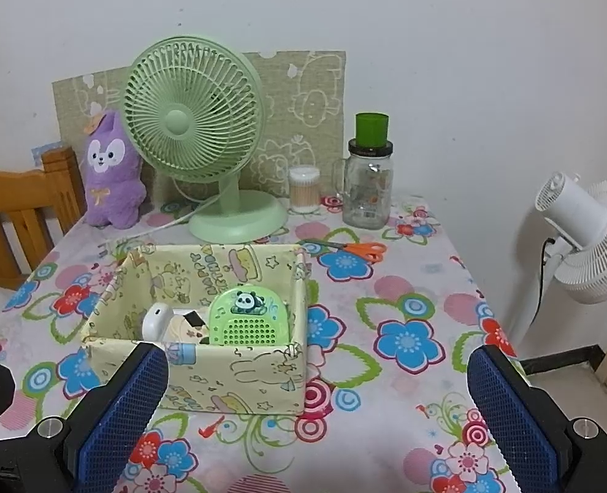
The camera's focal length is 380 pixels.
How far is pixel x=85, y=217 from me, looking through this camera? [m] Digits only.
0.69
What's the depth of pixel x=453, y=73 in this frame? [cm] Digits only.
62
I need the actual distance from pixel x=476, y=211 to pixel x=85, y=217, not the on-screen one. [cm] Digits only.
84
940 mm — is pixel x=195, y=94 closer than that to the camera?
yes
